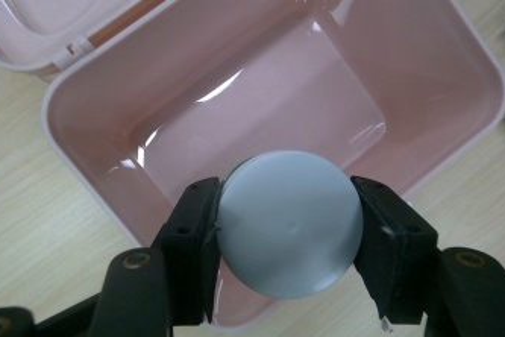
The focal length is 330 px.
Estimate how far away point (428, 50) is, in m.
0.220
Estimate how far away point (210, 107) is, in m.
0.290
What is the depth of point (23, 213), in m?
0.273
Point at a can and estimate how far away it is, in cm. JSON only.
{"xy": [288, 223], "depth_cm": 8.5}
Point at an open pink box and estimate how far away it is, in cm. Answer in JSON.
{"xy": [87, 123], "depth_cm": 20.7}
